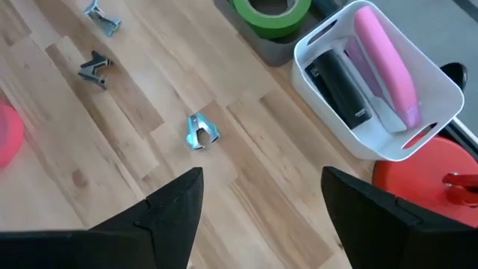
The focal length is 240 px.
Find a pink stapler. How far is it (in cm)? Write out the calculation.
Pixel: (397, 93)
Endpoints: (354, 22), (415, 125)
Size in pixels = sqrt((415 - 354)^2 + (125 - 22)^2) = 120 px
True size: about 16.3 cm
Depth = focal length * true size / size in pixels = 240 * 16.3 / 120 = 32.6 cm
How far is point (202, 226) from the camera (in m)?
0.349
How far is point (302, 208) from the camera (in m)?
0.352
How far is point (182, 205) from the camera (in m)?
0.079
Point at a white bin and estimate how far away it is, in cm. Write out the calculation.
Pixel: (438, 101)
Endpoints: (314, 29), (427, 141)
Size in pixels = sqrt((427 - 314)^2 + (141 - 29)^2) = 159 px
True size: about 20.0 cm
Depth = focal length * true size / size in pixels = 240 * 20.0 / 159 = 30.2 cm
